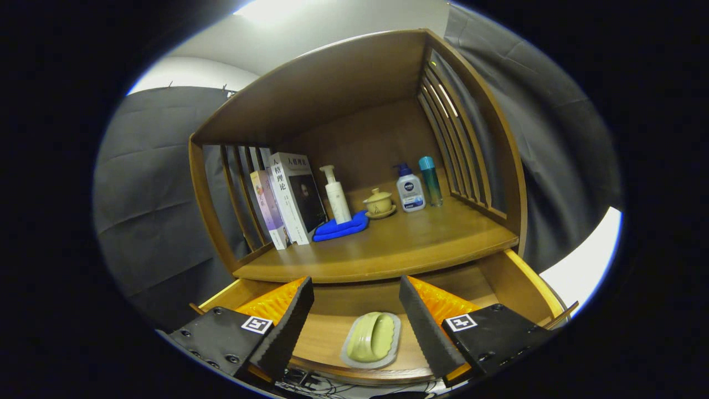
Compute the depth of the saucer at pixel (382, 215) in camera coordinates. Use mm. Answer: about 466 mm
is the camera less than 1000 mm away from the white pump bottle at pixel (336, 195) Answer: yes
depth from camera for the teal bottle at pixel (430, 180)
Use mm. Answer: about 416 mm
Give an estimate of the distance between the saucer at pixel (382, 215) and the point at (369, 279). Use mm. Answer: about 264 mm
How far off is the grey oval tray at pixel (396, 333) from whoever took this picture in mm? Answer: about 182 mm
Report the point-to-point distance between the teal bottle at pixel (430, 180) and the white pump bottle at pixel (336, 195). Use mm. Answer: about 243 mm
